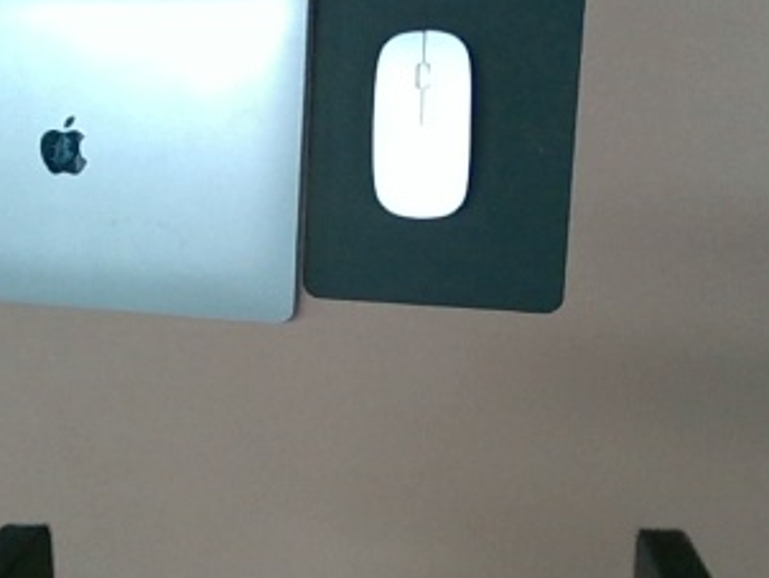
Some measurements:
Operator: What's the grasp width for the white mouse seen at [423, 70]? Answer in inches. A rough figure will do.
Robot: 2 in
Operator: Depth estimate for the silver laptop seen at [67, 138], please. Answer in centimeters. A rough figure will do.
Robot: 62 cm
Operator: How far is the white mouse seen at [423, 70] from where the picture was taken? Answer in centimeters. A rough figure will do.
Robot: 60 cm
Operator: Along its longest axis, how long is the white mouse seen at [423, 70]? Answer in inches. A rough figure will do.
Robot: 4 in
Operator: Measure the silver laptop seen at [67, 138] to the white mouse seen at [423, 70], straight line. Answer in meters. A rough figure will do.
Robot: 0.23 m
